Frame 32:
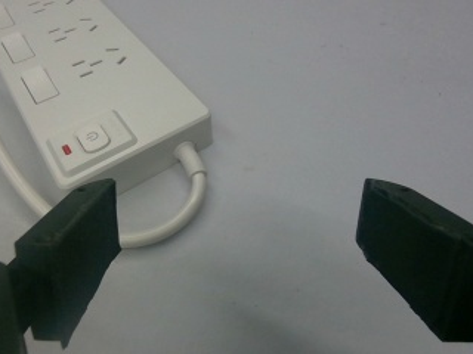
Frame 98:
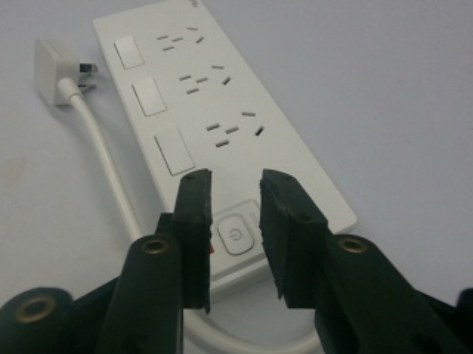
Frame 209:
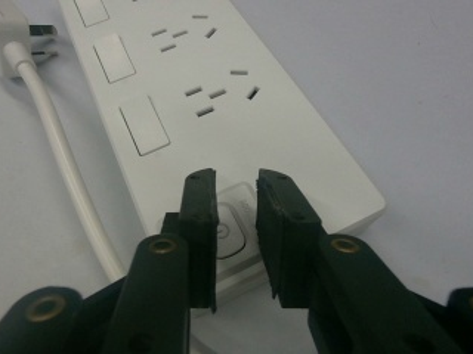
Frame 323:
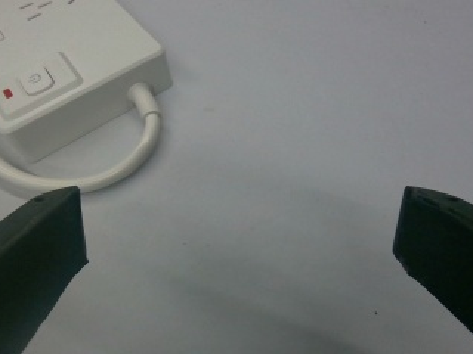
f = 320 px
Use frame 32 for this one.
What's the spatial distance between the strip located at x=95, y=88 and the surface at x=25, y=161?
5.8 centimeters
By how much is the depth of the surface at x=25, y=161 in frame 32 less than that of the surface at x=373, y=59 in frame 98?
8.6 centimeters
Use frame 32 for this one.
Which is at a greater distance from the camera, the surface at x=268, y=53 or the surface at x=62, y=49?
the surface at x=268, y=53
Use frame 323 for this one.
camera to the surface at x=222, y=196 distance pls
14.5 centimeters
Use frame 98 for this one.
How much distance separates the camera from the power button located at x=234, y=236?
14.9 centimeters
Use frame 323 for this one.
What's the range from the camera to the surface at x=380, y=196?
14.8 centimeters
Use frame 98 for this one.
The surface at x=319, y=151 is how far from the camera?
21.2 centimeters
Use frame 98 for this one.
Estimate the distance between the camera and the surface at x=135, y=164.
19.6 centimeters
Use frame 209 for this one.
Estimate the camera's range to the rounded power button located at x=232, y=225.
10.1 centimeters
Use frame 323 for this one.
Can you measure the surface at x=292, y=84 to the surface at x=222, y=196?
7.9 centimeters
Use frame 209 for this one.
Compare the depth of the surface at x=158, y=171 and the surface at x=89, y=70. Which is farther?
the surface at x=89, y=70
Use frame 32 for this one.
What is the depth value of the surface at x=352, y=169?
18.9 centimeters
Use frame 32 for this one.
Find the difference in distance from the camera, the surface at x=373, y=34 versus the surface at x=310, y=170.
8.3 centimeters
